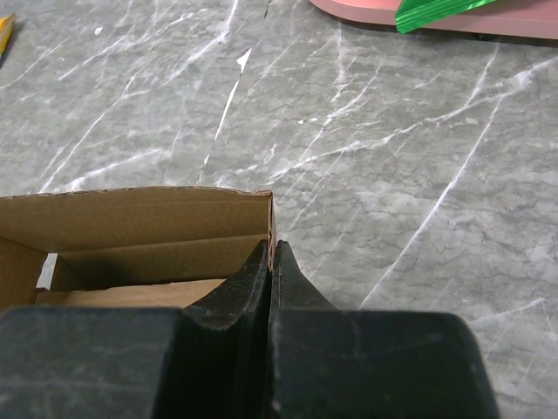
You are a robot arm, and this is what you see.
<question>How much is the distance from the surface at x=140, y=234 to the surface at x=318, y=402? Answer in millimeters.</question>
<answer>about 138 millimeters</answer>
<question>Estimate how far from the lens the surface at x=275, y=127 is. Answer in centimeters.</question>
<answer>about 28.8 centimeters</answer>
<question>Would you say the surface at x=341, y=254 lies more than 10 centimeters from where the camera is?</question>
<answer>yep</answer>
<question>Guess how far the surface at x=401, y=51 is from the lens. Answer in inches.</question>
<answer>about 11.5 inches</answer>
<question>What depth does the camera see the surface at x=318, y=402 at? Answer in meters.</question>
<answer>about 0.029 meters</answer>
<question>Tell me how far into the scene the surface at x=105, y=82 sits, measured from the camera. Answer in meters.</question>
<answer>about 0.338 meters</answer>
